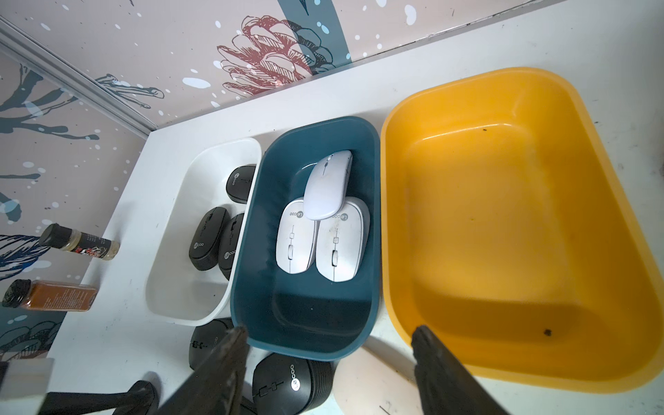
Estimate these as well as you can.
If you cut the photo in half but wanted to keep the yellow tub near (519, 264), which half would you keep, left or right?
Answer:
right
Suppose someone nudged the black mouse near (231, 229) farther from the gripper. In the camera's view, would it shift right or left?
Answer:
left
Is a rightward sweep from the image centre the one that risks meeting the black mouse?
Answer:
no
